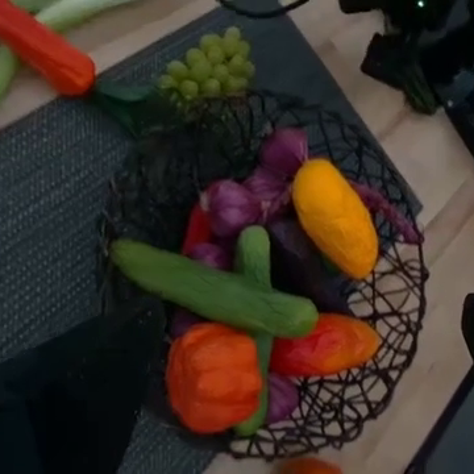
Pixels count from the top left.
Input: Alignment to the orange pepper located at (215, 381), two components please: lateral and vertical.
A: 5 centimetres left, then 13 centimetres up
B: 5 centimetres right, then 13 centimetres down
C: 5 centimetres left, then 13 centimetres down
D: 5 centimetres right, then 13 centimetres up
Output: C: 5 centimetres left, then 13 centimetres down
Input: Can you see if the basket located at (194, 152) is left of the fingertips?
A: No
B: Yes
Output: B: Yes
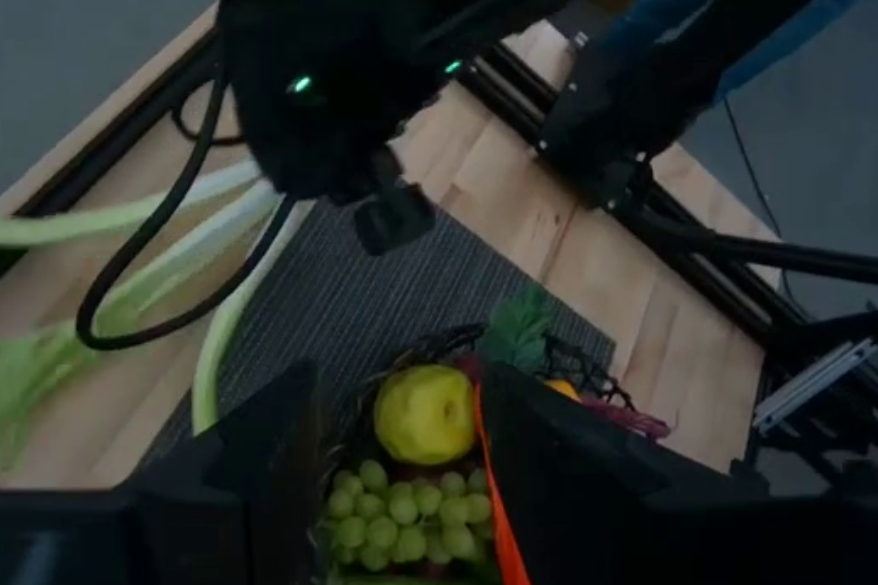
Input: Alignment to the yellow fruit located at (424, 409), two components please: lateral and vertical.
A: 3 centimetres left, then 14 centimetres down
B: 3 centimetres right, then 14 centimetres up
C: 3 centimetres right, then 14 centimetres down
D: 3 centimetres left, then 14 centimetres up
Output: C: 3 centimetres right, then 14 centimetres down
